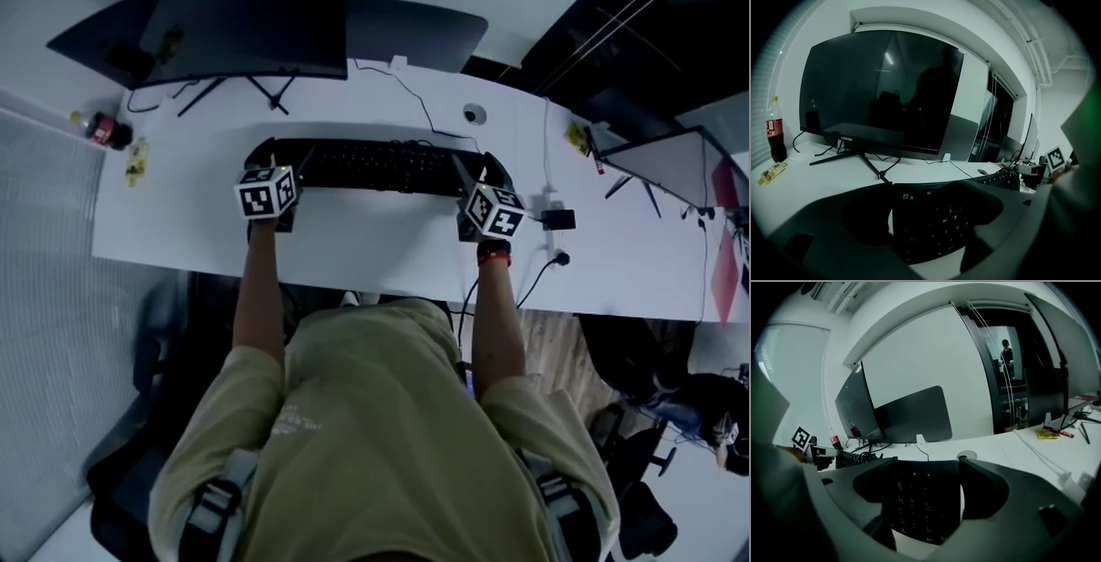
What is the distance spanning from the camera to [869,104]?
0.618ft

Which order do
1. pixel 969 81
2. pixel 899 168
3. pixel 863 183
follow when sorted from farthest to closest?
1. pixel 969 81
2. pixel 899 168
3. pixel 863 183

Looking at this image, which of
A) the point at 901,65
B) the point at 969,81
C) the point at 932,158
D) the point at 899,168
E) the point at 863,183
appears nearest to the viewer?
the point at 901,65

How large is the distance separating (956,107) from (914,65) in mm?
488

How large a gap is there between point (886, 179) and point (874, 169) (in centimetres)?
5.5

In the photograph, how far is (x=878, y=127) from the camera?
215 mm

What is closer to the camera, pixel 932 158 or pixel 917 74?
pixel 917 74

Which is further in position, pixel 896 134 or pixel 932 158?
pixel 932 158

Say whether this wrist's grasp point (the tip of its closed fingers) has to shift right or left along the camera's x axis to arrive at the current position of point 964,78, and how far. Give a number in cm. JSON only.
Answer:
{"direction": "right", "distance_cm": 30.3}

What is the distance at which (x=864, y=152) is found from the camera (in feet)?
1.126

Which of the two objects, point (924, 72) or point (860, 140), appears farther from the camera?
point (860, 140)

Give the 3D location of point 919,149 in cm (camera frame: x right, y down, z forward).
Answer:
(-2.1, 2.9, 26.3)

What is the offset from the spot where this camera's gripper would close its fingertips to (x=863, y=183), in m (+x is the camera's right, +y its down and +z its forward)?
(-0.189, 0.070, 0.081)

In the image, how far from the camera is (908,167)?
1.089 feet

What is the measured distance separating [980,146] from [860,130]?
43.76 inches

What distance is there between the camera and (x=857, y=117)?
0.630ft

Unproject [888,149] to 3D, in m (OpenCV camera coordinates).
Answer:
(-0.171, 0.041, 0.361)

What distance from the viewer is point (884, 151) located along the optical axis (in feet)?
1.183

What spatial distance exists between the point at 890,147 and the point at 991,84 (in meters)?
1.243

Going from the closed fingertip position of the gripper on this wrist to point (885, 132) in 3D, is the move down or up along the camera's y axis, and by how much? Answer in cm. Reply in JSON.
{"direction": "up", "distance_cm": 7.7}

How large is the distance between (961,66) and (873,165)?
46.1 cm

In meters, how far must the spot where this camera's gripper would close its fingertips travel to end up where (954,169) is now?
0.321

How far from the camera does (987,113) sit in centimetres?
83.6

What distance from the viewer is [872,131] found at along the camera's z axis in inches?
8.47

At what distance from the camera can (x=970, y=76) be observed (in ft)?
1.778

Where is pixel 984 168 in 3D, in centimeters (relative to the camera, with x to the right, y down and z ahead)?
(37.4, 18.0, 44.9)

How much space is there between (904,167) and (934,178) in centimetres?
13.0
